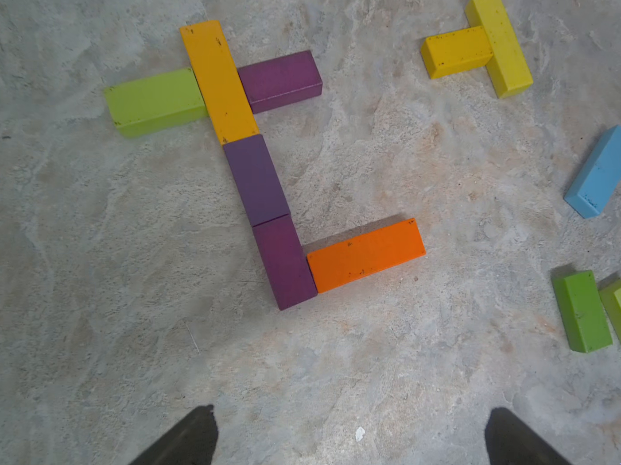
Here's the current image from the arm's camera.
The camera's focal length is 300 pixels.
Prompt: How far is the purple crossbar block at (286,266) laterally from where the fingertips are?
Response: Left by 4.6 centimetres.

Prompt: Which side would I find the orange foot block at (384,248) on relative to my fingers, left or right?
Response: Right.

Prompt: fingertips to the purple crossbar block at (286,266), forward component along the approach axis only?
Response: 11.7 centimetres.

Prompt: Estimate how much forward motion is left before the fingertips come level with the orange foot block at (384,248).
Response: 13.4 centimetres.

